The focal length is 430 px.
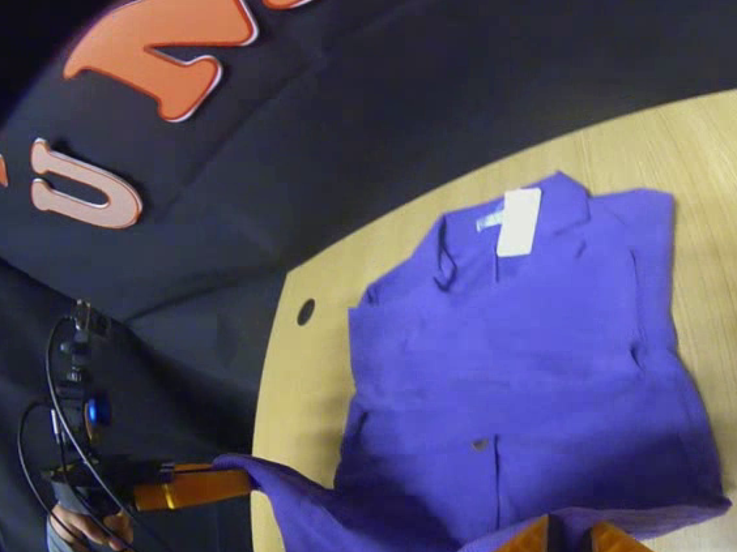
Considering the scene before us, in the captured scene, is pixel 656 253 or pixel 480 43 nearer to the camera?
pixel 656 253

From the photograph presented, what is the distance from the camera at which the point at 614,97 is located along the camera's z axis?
41.4 centimetres

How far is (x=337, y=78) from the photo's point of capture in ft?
1.405

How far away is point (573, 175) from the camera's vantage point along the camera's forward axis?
1.457ft

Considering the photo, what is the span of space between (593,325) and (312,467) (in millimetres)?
435

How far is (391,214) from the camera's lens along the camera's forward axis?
70.3 cm

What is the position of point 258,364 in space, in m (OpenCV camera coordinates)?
(-0.282, 0.221, 0.990)

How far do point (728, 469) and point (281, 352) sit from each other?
28.40 inches

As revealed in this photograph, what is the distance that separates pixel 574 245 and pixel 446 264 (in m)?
0.161

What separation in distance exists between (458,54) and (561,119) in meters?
0.179

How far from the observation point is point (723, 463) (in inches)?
6.78

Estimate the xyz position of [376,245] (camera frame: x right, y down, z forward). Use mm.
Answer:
(12, -54, 678)

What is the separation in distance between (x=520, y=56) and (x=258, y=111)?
11.89 inches

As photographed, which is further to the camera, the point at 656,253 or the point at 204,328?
the point at 204,328

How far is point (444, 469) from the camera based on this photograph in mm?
332

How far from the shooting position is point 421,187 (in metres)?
0.636

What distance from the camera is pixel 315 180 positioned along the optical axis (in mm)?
610

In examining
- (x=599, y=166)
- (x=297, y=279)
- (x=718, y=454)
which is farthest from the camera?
(x=297, y=279)

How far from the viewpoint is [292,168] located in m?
0.579

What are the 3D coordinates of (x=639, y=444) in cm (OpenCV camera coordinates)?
(18.1, 13.2, 22.2)

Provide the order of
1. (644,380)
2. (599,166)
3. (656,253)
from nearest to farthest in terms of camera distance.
(644,380), (656,253), (599,166)

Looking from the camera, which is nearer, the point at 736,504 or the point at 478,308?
the point at 736,504

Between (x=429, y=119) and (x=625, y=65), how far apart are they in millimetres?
241
